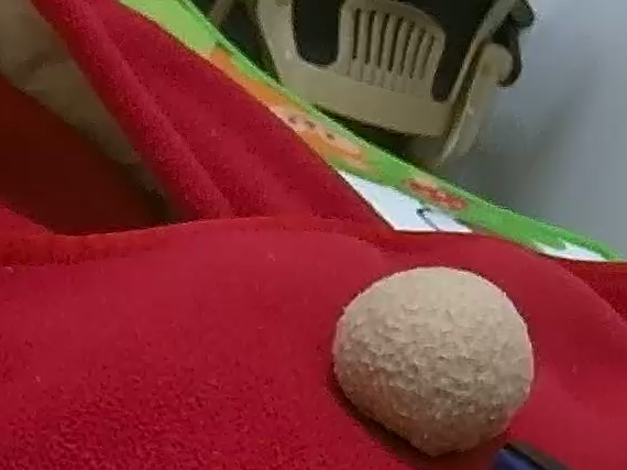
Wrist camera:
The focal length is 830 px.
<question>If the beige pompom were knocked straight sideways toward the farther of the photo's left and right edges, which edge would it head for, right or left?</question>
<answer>left</answer>
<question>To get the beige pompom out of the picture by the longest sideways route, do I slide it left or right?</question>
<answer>left</answer>
